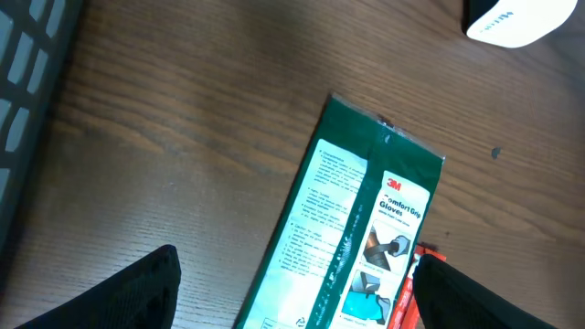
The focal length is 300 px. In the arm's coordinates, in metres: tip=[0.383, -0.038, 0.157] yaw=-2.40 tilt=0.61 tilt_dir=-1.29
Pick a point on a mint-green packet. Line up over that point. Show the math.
Mint-green packet: pixel (332, 273)
Going straight down, the gripper lands at: (235, 218)
Error right in the image: about 0.082 m
Error up in the image: about -0.047 m
Image right, in the arm's axes = (cos(yaw), sin(yaw)) = (cos(-2.40), sin(-2.40)) = (-0.737, -0.675)
Image up, in the arm's axes = (-sin(yaw), cos(yaw)) = (0.675, -0.737)
Move = error right * image right + error up * image up = 0.082 * (-0.737, -0.675) + (-0.047) * (0.675, -0.737) = (-0.092, -0.021) m
Target = tip + move = (0.383, -0.038) + (-0.092, -0.021) = (0.291, -0.059) m
Distance to move = sqrt((-0.092)^2 + (-0.021)^2) = 0.094 m
Lined up before the move (within 0.02 m)? 0.094 >= 0.02, so no
